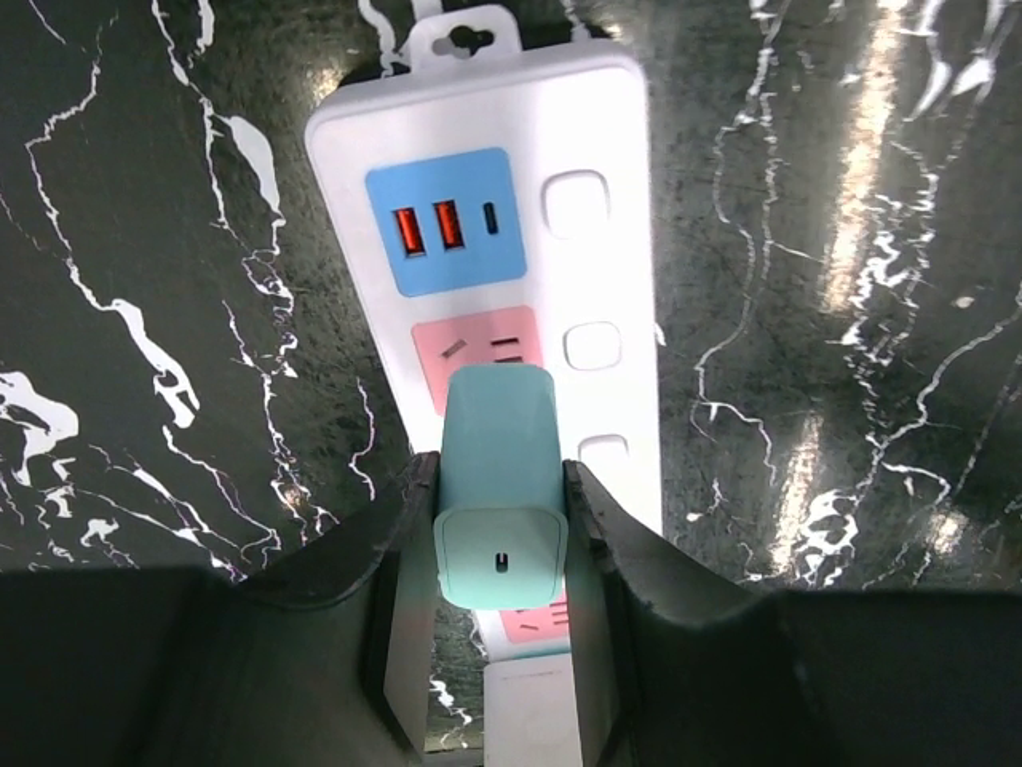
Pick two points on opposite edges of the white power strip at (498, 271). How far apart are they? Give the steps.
Actual size ~ 7.7 cm
Opposite edges: (353, 277), (650, 266)
Apparent size = sqrt((650 - 353)**2 + (277 - 266)**2) = 297 px
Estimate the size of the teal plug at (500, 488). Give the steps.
Actual size ~ 5.6 cm
Opposite edges: (500, 365), (500, 609)
Apparent size = 609 - 365 = 244 px
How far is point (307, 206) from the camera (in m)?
0.179
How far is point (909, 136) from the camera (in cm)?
17.4
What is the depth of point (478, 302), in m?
0.166
